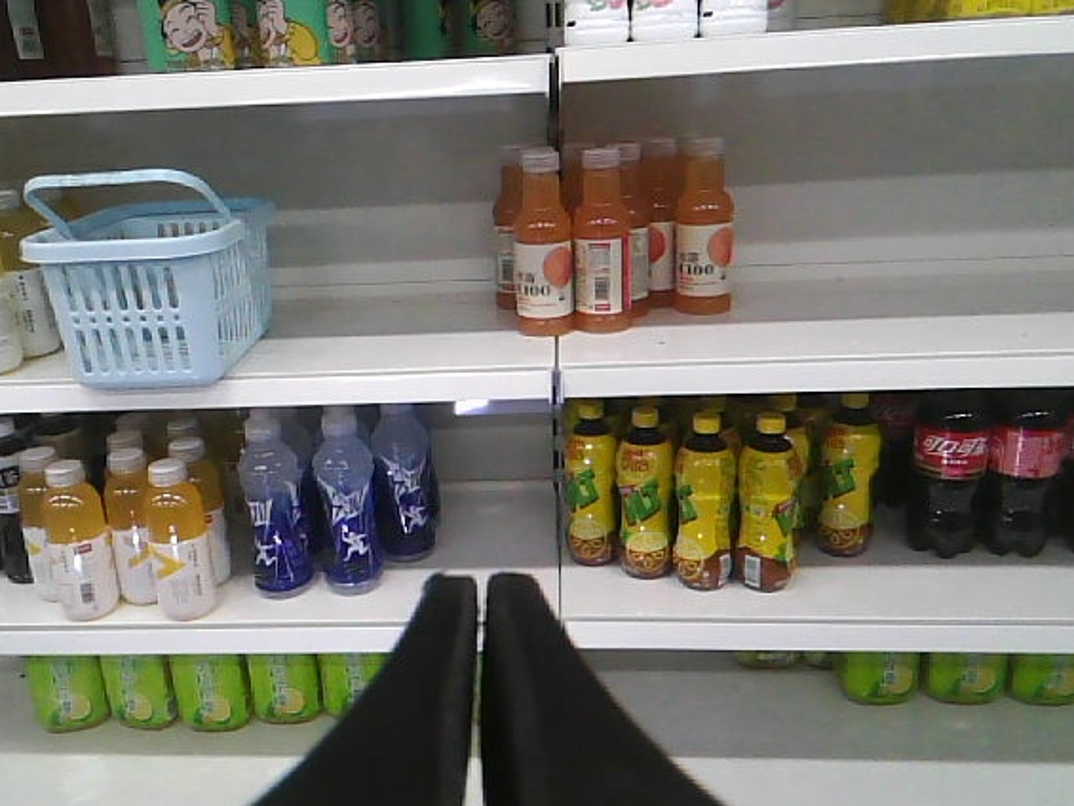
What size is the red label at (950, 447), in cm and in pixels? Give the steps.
True size ≈ 5.5 cm
Opposite edges: (947, 478), (953, 431)
Apparent size = √((953 - 947)² + (478 - 431)²) = 47 px
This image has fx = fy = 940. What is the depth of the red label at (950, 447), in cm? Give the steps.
Distance = focal length · true size / apparent size = 940 · 5.5 / 47 = 110.0 cm
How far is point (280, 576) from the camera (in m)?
1.111
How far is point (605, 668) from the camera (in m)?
1.344
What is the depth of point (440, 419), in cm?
134.7
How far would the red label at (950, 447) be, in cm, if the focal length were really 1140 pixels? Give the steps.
Distance = focal length · true size / apparent size = 1140 · 5.5 / 47 = 133.4 cm
